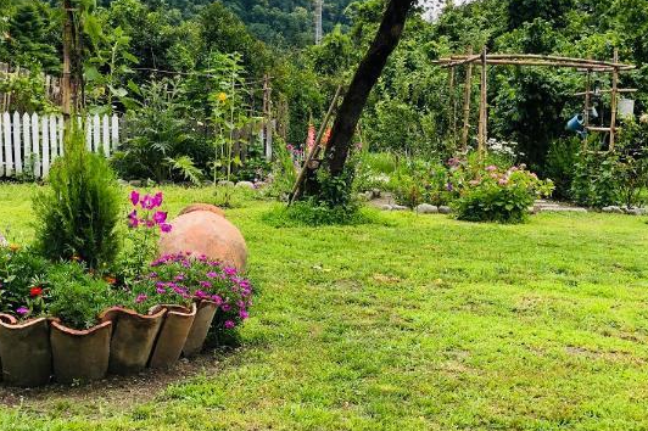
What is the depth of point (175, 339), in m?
3.609
